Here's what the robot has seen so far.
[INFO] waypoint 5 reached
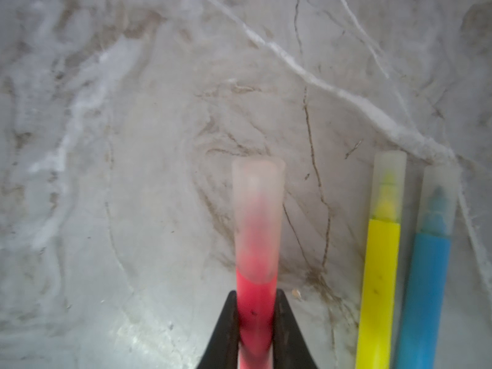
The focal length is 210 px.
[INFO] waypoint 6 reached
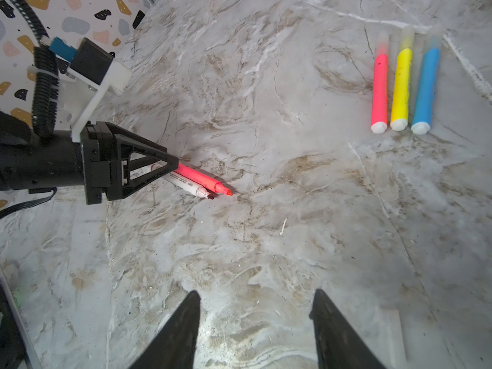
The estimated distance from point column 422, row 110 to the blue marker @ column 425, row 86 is 2.8 cm.
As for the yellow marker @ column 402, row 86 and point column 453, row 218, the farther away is the yellow marker @ column 402, row 86.
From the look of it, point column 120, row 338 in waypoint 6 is 26.7 cm from the camera.
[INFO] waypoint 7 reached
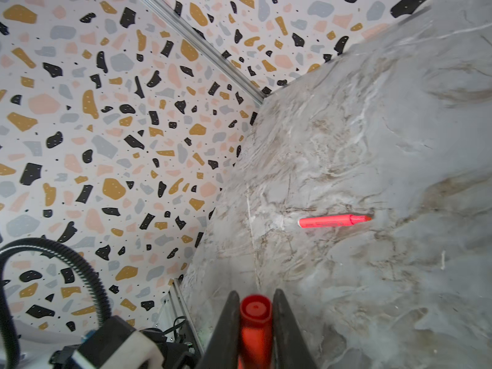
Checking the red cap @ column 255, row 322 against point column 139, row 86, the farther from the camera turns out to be point column 139, row 86.
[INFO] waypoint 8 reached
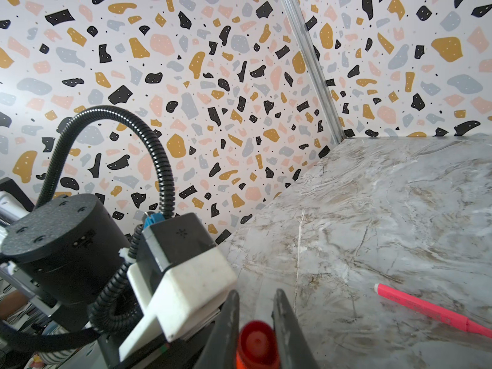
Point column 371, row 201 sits 44.9 cm from the camera.
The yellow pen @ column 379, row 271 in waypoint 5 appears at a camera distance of 10.3 cm.
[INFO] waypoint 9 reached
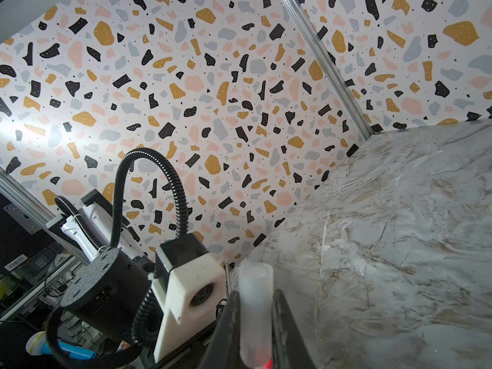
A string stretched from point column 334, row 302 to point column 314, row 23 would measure 78.7 cm.
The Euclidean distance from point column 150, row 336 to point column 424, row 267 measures 37.4 cm.
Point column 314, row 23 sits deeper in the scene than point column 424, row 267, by 38.6 cm.
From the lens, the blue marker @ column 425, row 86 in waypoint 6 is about 20.6 cm away.
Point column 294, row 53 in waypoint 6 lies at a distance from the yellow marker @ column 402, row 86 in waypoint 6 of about 16.6 cm.
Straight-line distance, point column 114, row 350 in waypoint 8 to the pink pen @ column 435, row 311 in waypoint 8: 33.3 cm.
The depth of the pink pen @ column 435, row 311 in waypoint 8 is 23.9 cm.
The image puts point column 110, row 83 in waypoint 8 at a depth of 57.1 cm.
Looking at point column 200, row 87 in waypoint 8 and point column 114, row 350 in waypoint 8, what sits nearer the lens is point column 114, row 350 in waypoint 8.
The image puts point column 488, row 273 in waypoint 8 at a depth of 24.8 cm.
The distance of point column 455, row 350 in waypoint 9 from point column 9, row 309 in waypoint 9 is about 107.6 cm.
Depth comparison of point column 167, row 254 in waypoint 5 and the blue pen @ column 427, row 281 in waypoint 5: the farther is point column 167, row 254 in waypoint 5.
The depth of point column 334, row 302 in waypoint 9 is 36.8 cm.
